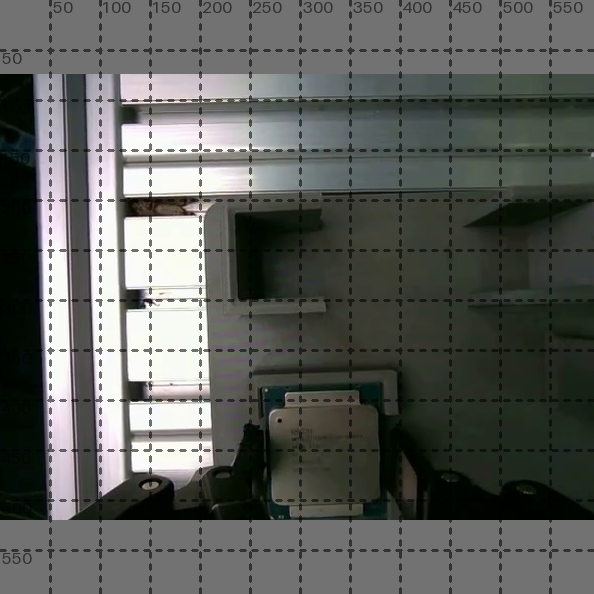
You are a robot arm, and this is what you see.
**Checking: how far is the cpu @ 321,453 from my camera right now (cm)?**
14.9 centimeters, roughly.

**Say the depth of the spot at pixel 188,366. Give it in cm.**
Close to 17.2 centimeters.

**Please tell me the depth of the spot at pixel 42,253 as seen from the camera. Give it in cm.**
Depth: 17.3 centimeters.

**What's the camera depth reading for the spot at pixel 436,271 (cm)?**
About 16.4 centimeters.

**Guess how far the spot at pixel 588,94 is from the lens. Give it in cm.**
Looks like 16.9 centimeters.

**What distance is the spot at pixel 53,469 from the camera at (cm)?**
Roughly 17.1 centimeters.

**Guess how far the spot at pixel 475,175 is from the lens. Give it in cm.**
It's 17.0 centimeters away.

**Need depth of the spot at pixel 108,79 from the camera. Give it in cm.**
17.4 centimeters from the camera.

